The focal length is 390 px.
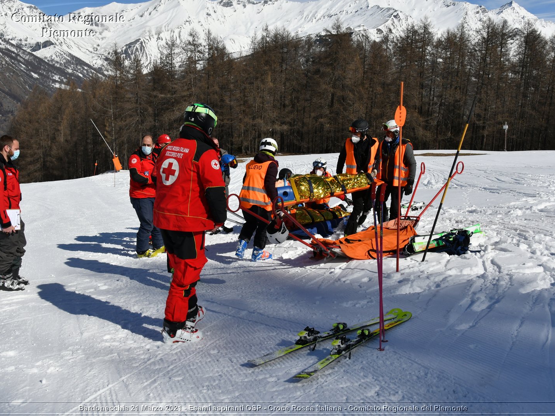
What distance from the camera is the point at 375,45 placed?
3406 centimetres

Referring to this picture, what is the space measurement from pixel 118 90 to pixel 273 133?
13505 mm

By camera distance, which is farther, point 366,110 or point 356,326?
point 366,110

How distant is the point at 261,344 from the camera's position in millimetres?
3218

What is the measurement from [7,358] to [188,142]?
2270 mm

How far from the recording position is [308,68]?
124 ft

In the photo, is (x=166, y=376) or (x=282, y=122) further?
(x=282, y=122)

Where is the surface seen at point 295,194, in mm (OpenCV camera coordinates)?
(307, -240, 6855)

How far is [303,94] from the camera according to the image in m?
37.5

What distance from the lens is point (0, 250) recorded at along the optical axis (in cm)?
480

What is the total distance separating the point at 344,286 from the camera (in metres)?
4.45

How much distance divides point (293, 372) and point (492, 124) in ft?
119

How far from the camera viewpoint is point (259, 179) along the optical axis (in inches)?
225

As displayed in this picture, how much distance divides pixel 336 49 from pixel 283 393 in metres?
34.3

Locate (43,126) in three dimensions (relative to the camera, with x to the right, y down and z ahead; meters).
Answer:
(-28.91, -10.09, 47.98)

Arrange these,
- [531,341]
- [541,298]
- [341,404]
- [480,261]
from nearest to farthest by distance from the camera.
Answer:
1. [341,404]
2. [531,341]
3. [541,298]
4. [480,261]

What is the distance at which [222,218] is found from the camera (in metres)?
3.29

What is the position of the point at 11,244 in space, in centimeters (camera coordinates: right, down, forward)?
(-331, 45, 483)

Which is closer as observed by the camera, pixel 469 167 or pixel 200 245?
pixel 200 245

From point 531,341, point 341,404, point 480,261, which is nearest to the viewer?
point 341,404

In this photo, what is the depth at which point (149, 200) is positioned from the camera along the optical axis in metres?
6.20

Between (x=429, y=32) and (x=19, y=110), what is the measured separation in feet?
189

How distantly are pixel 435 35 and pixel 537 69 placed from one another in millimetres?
9501
